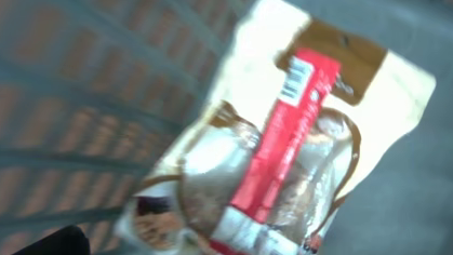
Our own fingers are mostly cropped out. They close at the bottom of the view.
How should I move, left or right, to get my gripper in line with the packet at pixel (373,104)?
right

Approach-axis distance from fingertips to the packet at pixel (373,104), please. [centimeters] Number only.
17

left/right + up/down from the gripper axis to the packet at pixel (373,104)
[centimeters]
right 8 / down 3

